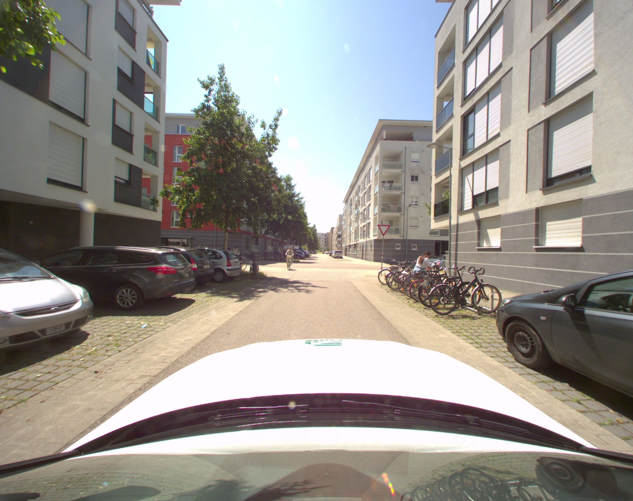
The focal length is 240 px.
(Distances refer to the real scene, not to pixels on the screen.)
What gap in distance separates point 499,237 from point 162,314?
12.1 metres

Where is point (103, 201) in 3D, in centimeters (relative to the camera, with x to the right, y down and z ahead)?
(-1016, -219, 1106)

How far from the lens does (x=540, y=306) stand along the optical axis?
297cm

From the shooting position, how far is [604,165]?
6131mm

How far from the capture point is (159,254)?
19.7 ft

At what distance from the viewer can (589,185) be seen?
646 centimetres

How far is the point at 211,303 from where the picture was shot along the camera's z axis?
6595mm

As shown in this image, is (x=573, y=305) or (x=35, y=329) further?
(x=35, y=329)

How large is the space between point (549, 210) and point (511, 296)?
21.7 ft

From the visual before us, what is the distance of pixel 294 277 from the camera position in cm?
1342

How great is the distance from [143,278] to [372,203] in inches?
1253

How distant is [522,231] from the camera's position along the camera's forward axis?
856 cm

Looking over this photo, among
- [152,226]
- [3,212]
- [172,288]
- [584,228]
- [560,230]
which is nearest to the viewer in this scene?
[172,288]

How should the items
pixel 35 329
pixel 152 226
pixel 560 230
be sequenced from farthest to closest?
pixel 152 226, pixel 560 230, pixel 35 329

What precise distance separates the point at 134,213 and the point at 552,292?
17381 mm

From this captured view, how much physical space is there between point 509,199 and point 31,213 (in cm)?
1990

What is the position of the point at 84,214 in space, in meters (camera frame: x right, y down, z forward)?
(-10.89, -1.55, 10.89)

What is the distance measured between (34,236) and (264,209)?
10.1m

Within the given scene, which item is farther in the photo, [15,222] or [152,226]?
[152,226]

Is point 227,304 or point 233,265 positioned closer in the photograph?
point 227,304

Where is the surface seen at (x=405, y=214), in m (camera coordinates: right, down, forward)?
(10.92, -4.44, 30.78)

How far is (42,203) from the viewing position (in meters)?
9.82

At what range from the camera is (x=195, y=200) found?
41.1ft
